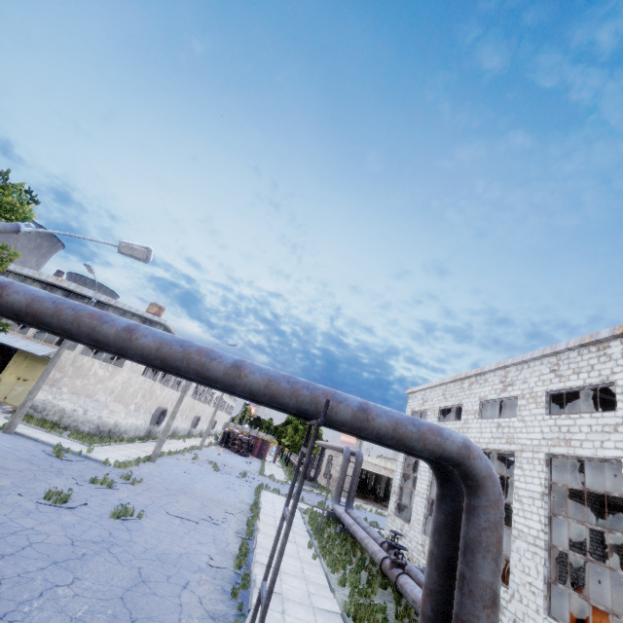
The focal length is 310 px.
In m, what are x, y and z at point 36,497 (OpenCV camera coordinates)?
(-9.58, 6.49, 10.85)

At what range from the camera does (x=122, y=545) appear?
9.60 m

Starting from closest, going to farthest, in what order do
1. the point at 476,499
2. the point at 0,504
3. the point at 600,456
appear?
the point at 476,499
the point at 0,504
the point at 600,456

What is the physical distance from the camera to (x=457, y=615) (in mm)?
4527

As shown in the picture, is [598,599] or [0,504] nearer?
[0,504]

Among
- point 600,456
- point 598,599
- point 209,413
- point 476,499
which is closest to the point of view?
point 476,499

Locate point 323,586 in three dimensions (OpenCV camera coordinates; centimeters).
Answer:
(45, 1020, 1155)

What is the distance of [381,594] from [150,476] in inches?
547

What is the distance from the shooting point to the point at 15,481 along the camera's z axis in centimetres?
1160

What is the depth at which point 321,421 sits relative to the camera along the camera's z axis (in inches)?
193

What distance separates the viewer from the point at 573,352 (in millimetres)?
12648

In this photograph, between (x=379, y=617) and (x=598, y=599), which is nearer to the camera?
(x=379, y=617)

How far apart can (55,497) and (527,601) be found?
17.4 metres

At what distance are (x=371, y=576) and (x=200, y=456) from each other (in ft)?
81.8

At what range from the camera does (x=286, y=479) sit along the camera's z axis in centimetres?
3828

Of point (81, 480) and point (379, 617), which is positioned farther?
point (81, 480)

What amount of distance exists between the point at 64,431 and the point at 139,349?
23452mm

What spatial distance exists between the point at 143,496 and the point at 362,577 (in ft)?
34.9

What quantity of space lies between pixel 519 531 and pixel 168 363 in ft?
49.4

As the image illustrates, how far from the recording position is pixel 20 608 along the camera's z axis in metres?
6.00

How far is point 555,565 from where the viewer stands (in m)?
11.6

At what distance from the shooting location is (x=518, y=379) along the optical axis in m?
15.2

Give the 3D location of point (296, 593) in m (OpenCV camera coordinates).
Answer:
(-0.50, 9.34, 10.33)
